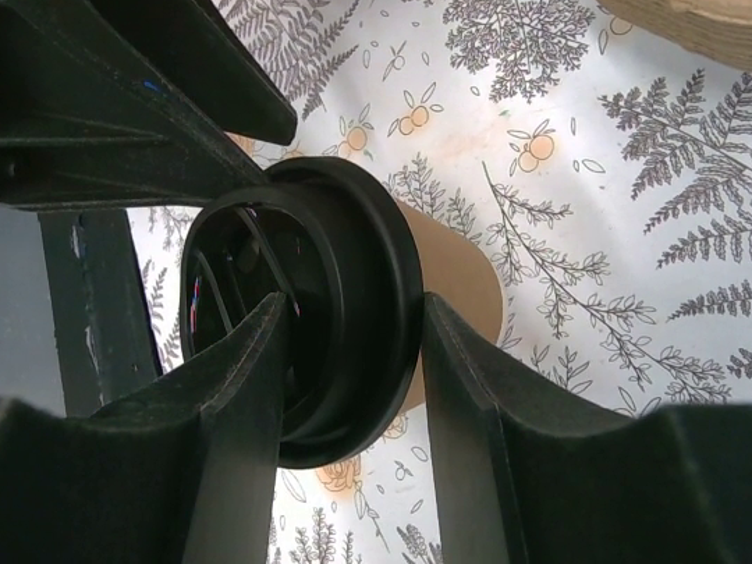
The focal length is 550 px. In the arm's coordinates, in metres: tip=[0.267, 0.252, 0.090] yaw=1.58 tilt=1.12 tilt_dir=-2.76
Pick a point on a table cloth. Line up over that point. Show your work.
Table cloth: at (624, 173)
Spot straight below the gripper: (358, 306)
Gap right in the picture ≈ 0.050 m
Gap up in the picture ≈ 0.048 m
Picture right, in the arm's axes = (cos(yaw), sin(yaw)) = (cos(1.58), sin(1.58)) = (-0.009, 1.000)
Picture up, in the arm's axes = (-sin(yaw), cos(yaw)) = (-1.000, -0.009)
Move = gap right × picture right + gap up × picture up = 0.050 × (-0.009, 1.000) + 0.048 × (-1.000, -0.009) = (-0.048, 0.050) m
New position = tip + move = (0.267, 0.252) + (-0.048, 0.050) = (0.219, 0.302) m
Distance to move = √((-0.048)² + 0.050²) = 0.069 m
Already lined up (within 0.02 m)? 0.069 ≥ 0.02, so no
